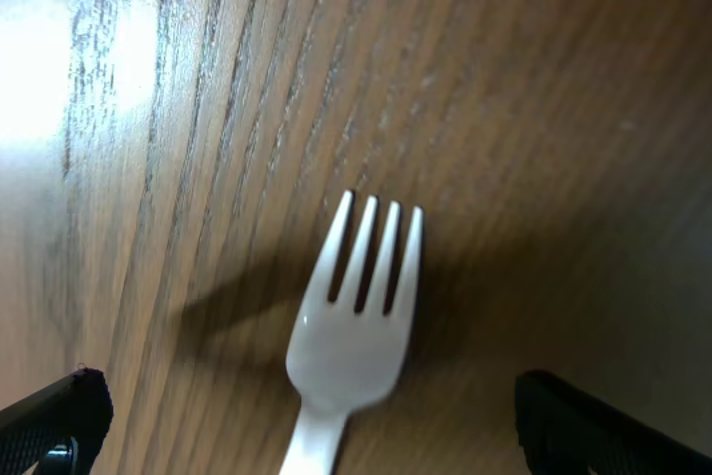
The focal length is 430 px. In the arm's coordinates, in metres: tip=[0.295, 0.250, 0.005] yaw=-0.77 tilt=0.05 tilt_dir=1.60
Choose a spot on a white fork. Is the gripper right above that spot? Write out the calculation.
White fork: at (351, 332)
Spot straight below the gripper: (302, 357)
Offset right in the image ≈ 0.011 m
Offset up in the image ≈ 0.008 m
Image right, in the arm's axes = (cos(yaw), sin(yaw)) = (cos(-0.77), sin(-0.77)) = (0.718, -0.696)
Image up, in the arm's axes = (-sin(yaw), cos(yaw)) = (0.696, 0.718)
Move = offset right × image right + offset up × image up = 0.011 × (0.718, -0.696) + 0.008 × (0.696, 0.718) = (0.013, -0.002) m
Goal = tip + move = (0.295, 0.250) + (0.013, -0.002) = (0.308, 0.248) m
Length of the move = √(0.013² + (-0.002)²) = 0.013 m
Lined up (within 0.02 m)? 0.013 < 0.02, so yes
